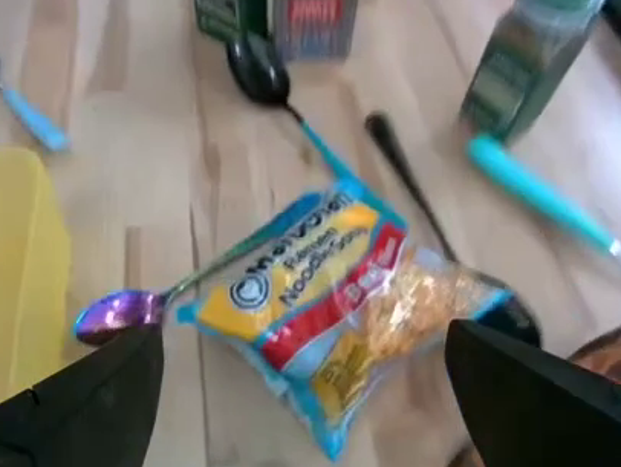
From the camera's view, would pushing the packet near 321,305 on its right side make it slide toward the purple spoon near 123,311?
(A) yes
(B) no
-> A
Want the purple spoon near 123,311 closer to the image centre? Push it from which side, left or right?
(A) right
(B) left
-> B
